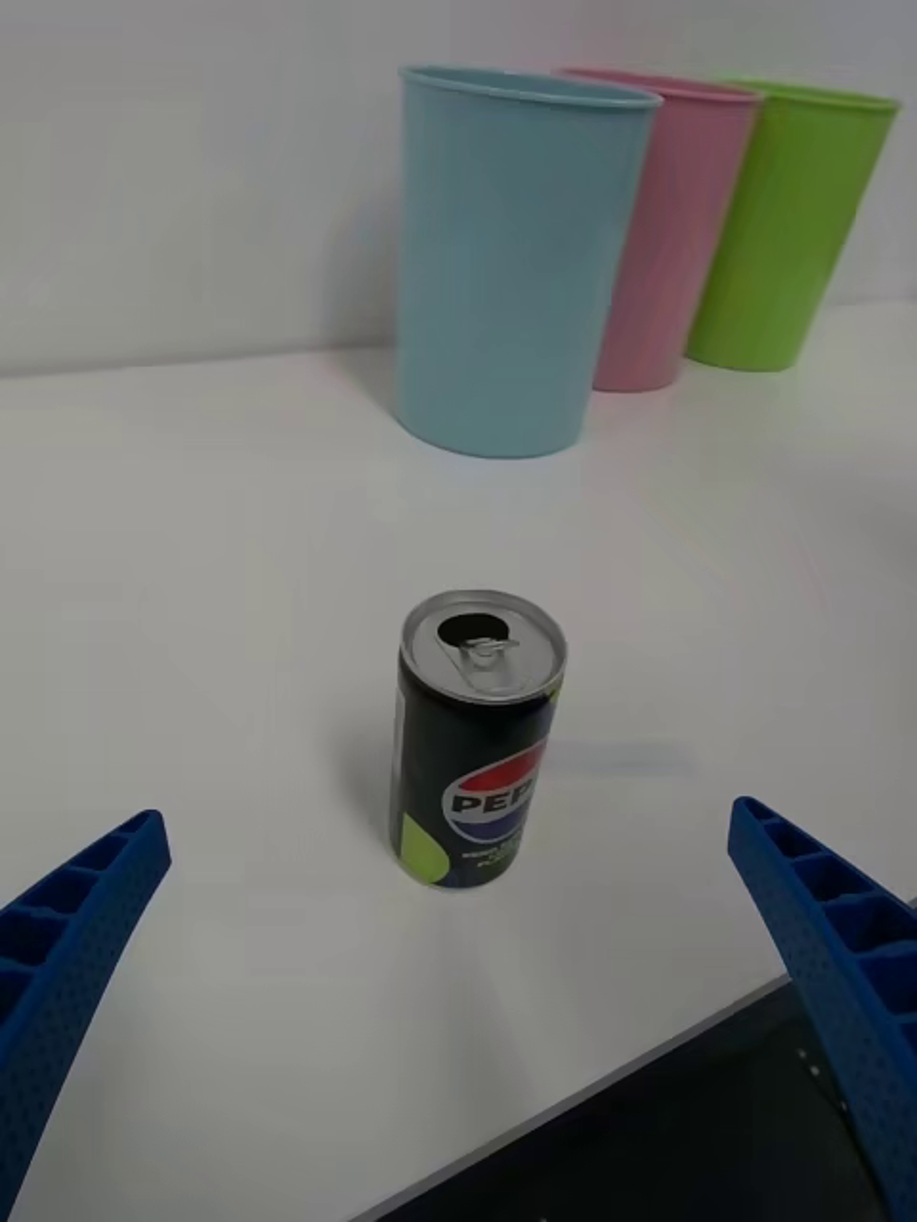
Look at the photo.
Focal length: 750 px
Prompt: The can — how wide is it in reality, in cm?
Response: 5.0

Prompt: What would the can measure tip to tip, in cm?
Response: 11.2

